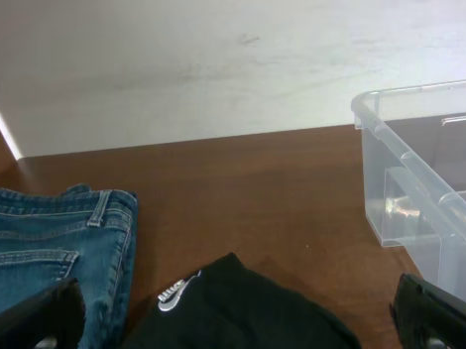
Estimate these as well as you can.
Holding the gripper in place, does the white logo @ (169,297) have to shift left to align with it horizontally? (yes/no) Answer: No.
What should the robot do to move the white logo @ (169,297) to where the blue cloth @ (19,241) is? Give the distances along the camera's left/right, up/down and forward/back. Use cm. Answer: Left: 18.6 centimetres, then up: 2.2 centimetres, then forward: 10.4 centimetres.
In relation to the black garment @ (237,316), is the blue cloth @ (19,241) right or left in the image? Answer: Left.
